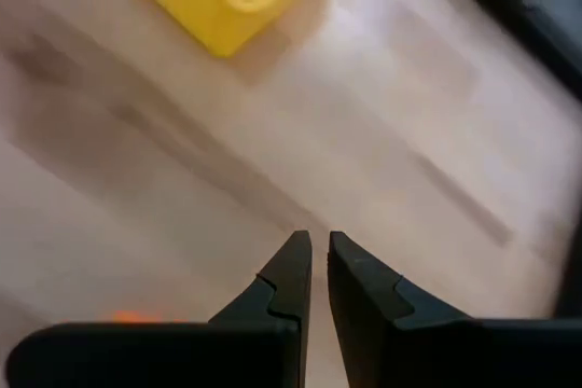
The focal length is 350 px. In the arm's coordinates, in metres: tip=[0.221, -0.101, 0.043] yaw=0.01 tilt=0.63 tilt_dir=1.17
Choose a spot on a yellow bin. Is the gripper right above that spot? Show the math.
Yellow bin: pixel (223, 22)
Where the gripper would land: (278, 256)
Error right in the image ≈ -0.033 m
Error up in the image ≈ 0.092 m
Image right, in the arm's axes = (cos(yaw), sin(yaw)) = (cos(0.01), sin(0.01)) = (1.000, 0.010)
Image up, in the arm's axes = (-sin(yaw), cos(yaw)) = (-0.010, 1.000)
Move = error right * image right + error up * image up = -0.033 * (1.000, 0.010) + 0.092 * (-0.010, 1.000) = (-0.034, 0.092) m
New position = tip + move = (0.221, -0.101) + (-0.034, 0.092) = (0.187, -0.009) m
Length of the move = sqrt((-0.034)^2 + 0.092^2) = 0.098 m
Lined up (within 0.02 m)? 0.098 >= 0.02, so no
